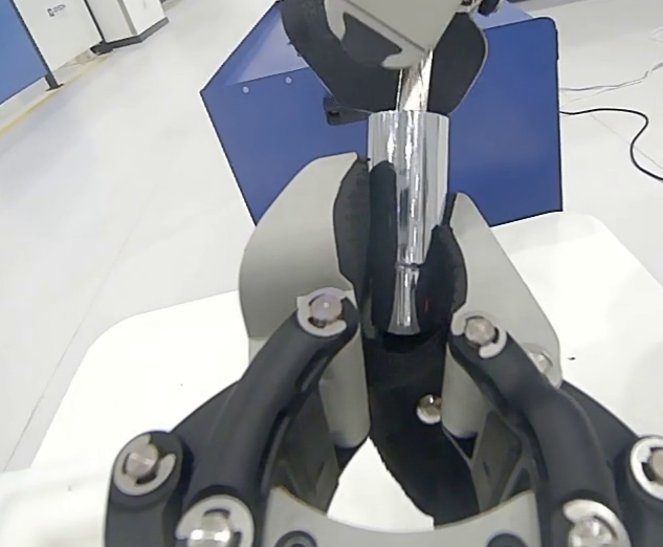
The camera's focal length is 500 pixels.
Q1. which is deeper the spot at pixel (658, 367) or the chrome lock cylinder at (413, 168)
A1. the spot at pixel (658, 367)

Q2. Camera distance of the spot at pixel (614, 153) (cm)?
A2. 172.8 centimeters

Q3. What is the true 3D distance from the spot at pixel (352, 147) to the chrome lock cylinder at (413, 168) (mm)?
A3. 494 millimeters

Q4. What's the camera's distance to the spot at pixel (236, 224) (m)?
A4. 1.996 meters

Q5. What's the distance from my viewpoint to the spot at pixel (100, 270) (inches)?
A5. 78.6 inches

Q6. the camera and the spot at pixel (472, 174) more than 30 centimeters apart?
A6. yes

